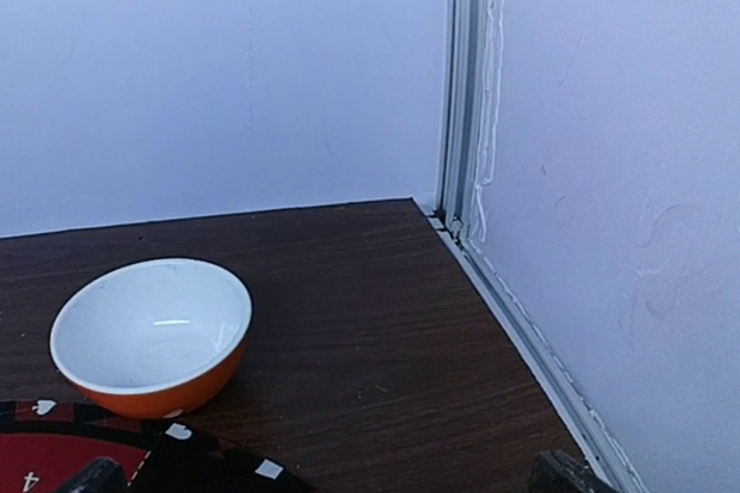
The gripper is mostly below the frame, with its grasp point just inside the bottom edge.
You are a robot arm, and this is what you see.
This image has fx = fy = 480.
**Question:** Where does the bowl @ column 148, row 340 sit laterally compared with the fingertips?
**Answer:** Around 0.110 m left.

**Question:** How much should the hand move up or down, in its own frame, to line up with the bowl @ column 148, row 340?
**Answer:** Shift 0.085 m down.

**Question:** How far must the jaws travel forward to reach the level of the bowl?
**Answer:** It's 0.170 m.

